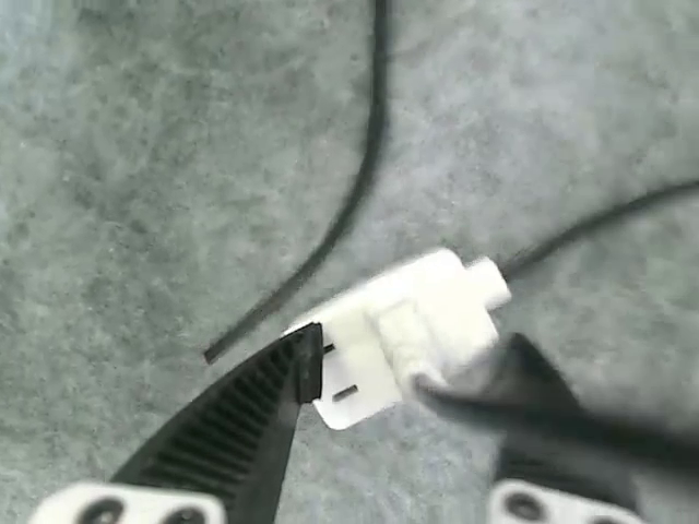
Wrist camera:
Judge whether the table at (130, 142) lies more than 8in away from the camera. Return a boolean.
false

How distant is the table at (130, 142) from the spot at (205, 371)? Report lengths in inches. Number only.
2.6

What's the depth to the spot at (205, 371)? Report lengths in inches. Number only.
5.7

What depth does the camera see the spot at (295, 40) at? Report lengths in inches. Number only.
4.7

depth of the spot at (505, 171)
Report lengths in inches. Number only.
5.0

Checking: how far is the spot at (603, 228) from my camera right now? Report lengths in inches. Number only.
5.2

